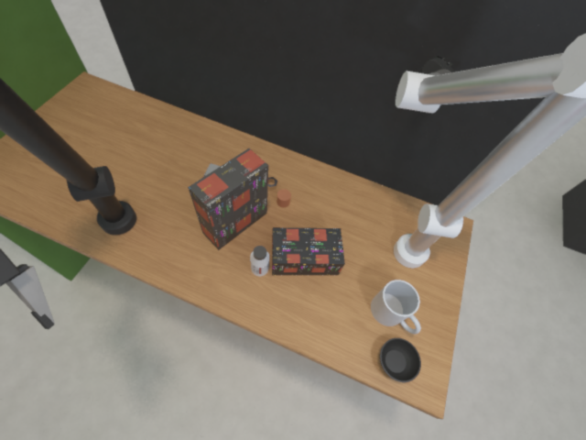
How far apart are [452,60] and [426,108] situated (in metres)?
0.29

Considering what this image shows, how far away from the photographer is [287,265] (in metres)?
0.74

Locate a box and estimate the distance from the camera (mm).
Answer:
[231,197], 686 mm

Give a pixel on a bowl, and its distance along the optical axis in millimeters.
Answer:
(400, 359), 722 millimeters

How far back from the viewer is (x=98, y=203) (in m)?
0.72

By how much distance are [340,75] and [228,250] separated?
1.912ft

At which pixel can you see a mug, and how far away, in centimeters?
(399, 302), 78.6 centimeters

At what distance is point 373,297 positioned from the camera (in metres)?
0.79

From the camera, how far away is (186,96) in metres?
1.28

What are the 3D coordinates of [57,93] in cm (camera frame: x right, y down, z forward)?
(-73.7, -39.6, 103.5)

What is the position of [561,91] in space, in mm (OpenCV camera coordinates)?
(306, -146, 377)

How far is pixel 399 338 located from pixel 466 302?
100.5cm

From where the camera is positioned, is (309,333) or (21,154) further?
(21,154)

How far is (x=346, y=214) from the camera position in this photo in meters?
0.90

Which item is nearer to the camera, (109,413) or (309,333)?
(309,333)

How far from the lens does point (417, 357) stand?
0.70 m

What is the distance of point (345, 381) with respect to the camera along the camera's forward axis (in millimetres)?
1320

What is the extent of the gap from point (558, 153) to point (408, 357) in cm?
208.3

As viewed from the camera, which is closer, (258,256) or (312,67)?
(258,256)

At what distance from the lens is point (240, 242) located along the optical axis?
0.83 metres
